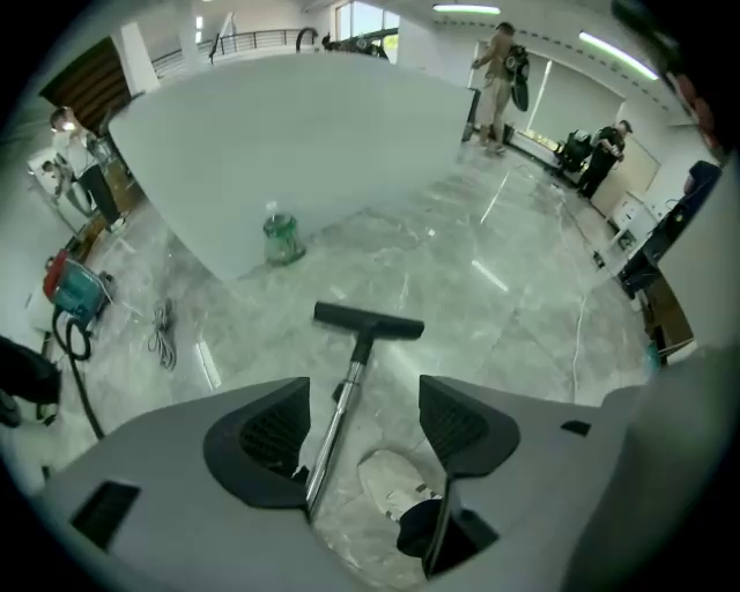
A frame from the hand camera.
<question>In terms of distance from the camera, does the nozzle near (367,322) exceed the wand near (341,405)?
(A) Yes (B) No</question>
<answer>A</answer>
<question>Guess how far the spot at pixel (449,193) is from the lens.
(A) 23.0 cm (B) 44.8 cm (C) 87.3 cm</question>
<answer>C</answer>
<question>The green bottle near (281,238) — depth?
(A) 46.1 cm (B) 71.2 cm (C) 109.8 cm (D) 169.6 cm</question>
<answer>A</answer>
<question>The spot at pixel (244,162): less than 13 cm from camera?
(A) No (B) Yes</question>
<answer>A</answer>
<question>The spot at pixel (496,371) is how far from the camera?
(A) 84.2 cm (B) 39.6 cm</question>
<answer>B</answer>
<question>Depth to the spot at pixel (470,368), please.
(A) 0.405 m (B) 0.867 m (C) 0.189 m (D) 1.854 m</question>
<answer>A</answer>
